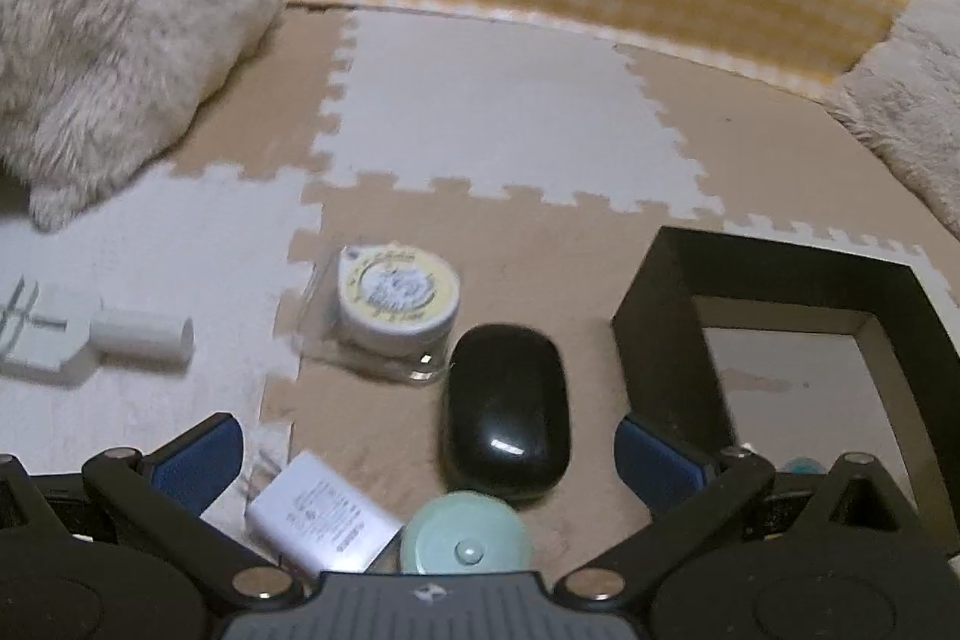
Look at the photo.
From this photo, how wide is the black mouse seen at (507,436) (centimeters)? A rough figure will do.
5 cm

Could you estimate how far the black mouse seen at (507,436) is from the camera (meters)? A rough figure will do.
0.21 m

